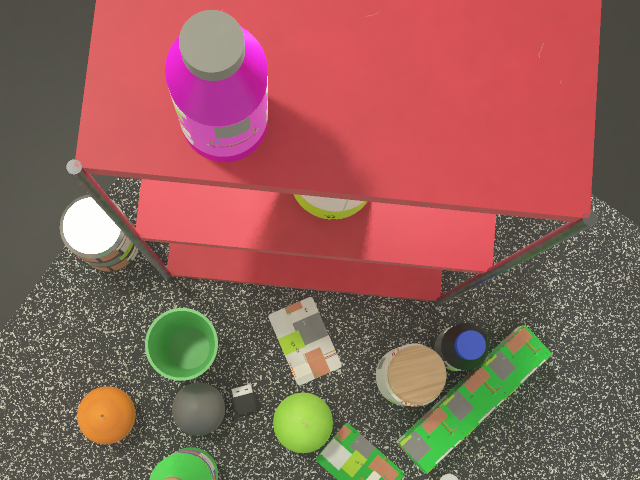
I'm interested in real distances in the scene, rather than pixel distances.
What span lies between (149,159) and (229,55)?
14.9cm

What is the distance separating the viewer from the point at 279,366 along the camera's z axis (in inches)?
45.32

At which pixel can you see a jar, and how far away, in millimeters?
[411,375], 1048 millimeters

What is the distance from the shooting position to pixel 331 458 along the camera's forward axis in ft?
3.734

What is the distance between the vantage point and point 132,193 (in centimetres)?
117.2

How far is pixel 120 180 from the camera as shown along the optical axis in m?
1.173

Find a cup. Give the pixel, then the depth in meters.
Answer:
[181,344], 1.145 meters

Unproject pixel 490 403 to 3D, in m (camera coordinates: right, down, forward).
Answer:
(0.184, 0.177, 1.119)

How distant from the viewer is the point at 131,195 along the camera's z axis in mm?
1171

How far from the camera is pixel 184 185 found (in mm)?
882

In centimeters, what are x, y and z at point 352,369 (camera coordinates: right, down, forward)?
(3.6, 14.5, 115.5)

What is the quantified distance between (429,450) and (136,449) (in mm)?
319

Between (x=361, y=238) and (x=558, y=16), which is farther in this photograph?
(x=361, y=238)

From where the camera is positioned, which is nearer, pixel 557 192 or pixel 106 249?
pixel 557 192

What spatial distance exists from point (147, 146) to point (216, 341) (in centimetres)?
47.4

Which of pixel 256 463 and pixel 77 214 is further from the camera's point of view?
pixel 256 463

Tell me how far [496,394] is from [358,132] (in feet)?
1.905

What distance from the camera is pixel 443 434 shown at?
1.111m

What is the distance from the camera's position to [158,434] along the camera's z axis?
1134 millimetres
